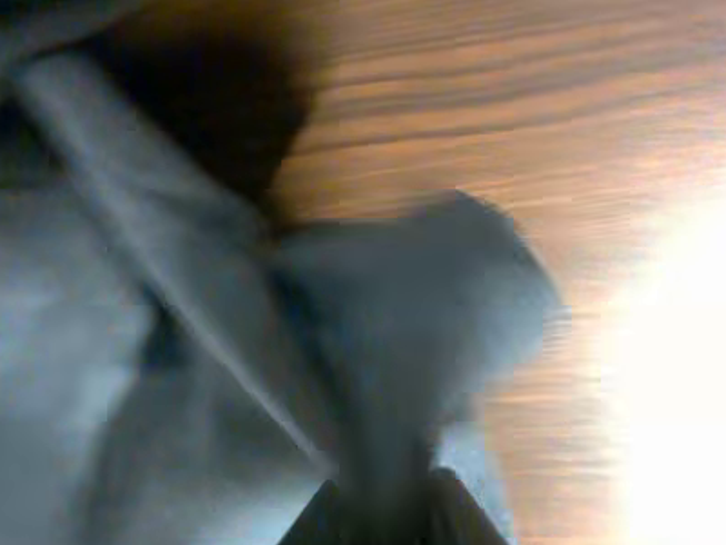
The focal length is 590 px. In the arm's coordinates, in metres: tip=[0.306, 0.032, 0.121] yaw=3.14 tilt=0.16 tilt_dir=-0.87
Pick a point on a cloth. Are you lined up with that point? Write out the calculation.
Cloth: at (113, 367)
Spot straight below the gripper: (430, 275)
Offset right in the picture ≈ -0.128 m
Offset up in the picture ≈ -0.044 m
Picture right, in the arm's axes = (cos(yaw), sin(yaw)) = (cos(3.14), sin(3.14)) = (-1.000, 0.002)
Picture up, in the arm's axes = (-sin(yaw), cos(yaw)) = (-0.002, -1.000)
Move = offset right × picture right + offset up × picture up = -0.128 × (-1.000, 0.002) + (-0.044) × (-0.002, -1.000) = (0.128, 0.044) m
Goal = tip + move = (0.306, 0.032) + (0.128, 0.044) = (0.434, 0.076) m
Length of the move = √(0.128² + 0.044²) = 0.135 m
Lined up (within 0.02 m)? 0.135 ≥ 0.02, so no
